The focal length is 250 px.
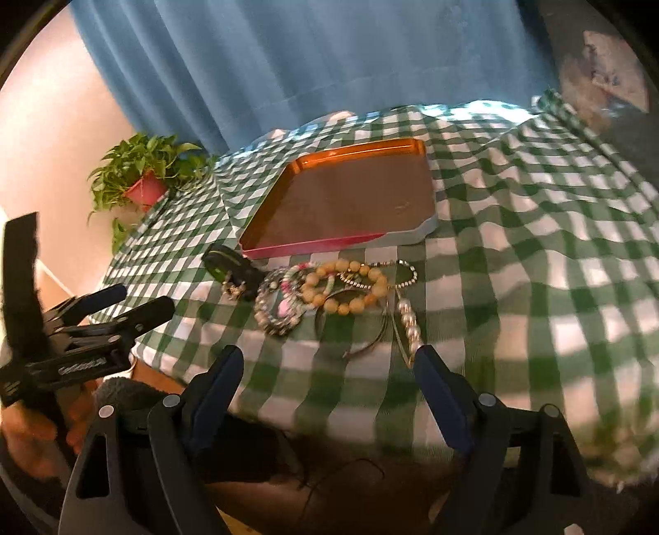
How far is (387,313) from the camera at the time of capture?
0.203 m

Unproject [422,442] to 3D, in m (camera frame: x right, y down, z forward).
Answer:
(0.061, 0.105, 0.130)

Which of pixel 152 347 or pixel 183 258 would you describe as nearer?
pixel 152 347

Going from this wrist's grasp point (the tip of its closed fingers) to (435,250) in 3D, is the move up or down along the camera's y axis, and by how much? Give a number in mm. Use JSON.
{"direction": "up", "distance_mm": 64}

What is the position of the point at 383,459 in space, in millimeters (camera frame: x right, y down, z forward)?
(38, 125, 141)

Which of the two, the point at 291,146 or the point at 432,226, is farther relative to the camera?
the point at 291,146

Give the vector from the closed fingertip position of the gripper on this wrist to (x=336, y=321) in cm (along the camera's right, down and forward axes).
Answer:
(0.6, -0.1, 8.7)

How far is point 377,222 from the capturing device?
281 millimetres

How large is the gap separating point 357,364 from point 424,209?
0.188 m

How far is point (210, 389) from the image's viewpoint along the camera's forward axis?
0.245 ft

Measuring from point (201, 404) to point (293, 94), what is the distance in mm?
701

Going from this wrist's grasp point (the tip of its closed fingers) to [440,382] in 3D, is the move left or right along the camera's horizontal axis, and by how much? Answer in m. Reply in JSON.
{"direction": "right", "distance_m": 0.040}

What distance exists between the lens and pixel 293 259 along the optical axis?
286 mm

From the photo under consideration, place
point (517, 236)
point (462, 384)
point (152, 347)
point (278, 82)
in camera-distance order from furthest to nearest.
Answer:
point (278, 82)
point (152, 347)
point (517, 236)
point (462, 384)

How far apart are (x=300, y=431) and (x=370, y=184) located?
31.4 centimetres

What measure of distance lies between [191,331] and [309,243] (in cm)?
18.0

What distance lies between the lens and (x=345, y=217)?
12.10 inches

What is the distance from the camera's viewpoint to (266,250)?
0.299m

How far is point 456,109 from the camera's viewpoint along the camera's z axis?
1.410 feet

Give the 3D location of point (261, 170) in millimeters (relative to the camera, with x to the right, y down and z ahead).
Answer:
(-152, -249, 526)

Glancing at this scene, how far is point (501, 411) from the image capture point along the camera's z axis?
5.9 cm

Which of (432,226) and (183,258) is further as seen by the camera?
(183,258)

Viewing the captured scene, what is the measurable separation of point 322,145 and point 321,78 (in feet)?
0.749

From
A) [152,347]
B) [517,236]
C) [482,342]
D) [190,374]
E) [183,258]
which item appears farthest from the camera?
[183,258]

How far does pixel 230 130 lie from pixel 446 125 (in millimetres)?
598

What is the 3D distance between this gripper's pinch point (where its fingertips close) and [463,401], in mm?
75

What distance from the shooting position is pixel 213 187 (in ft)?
1.963
